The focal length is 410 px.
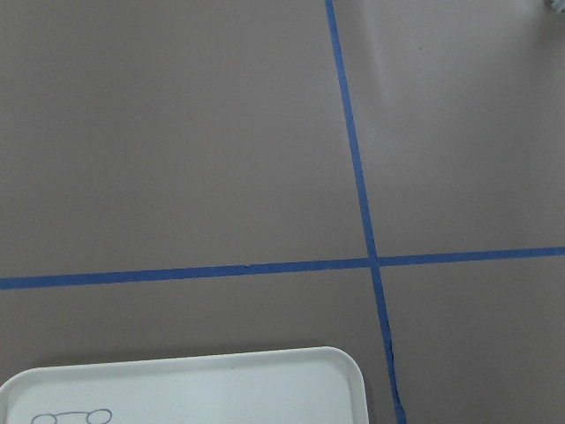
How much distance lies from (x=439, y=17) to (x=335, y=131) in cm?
25.9

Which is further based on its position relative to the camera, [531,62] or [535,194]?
[531,62]

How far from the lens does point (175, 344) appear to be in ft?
1.200

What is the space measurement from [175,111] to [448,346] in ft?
1.231

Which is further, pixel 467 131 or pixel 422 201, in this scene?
pixel 467 131

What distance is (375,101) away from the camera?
50.2cm

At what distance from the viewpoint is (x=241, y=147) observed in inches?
17.47

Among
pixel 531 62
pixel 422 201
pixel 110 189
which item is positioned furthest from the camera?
pixel 531 62

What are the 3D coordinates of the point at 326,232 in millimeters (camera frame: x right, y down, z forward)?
(45, 19, 431)

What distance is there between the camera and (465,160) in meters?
0.499

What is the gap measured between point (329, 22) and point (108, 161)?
328mm

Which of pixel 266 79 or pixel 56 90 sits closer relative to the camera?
pixel 56 90

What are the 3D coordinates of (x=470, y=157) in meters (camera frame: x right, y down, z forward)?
(0.229, -0.070, 0.502)

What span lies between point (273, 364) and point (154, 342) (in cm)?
10.8

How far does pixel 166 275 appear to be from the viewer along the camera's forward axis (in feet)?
1.261

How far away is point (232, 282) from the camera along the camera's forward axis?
1.294 feet

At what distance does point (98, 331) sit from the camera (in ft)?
1.171

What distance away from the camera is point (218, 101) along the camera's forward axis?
0.457 meters

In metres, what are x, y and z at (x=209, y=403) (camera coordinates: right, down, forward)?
(-0.063, 0.163, 0.355)

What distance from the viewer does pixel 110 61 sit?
1.466 feet

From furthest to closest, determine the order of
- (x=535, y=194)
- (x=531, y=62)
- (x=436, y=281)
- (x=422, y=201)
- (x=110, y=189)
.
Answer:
(x=531, y=62), (x=535, y=194), (x=422, y=201), (x=436, y=281), (x=110, y=189)

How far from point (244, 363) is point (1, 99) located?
1.159 ft

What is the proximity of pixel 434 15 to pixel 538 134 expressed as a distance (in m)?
0.216
